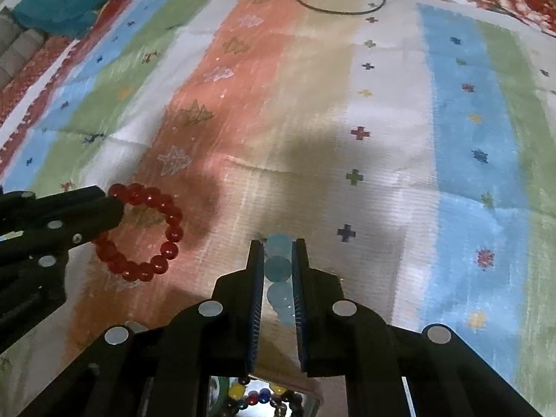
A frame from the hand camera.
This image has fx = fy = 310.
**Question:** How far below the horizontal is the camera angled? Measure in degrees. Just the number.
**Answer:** 65

